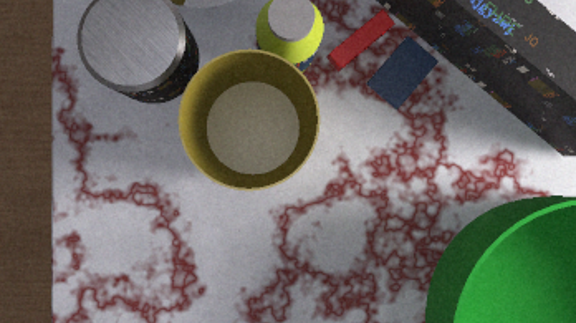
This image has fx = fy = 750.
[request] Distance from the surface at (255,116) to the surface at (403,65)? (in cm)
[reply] 12.7
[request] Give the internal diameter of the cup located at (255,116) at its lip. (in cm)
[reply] 9.0
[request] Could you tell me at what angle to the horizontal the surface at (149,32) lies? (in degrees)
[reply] 0
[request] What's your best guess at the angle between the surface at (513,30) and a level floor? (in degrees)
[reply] 0
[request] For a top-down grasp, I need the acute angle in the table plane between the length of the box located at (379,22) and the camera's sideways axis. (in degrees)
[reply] 40
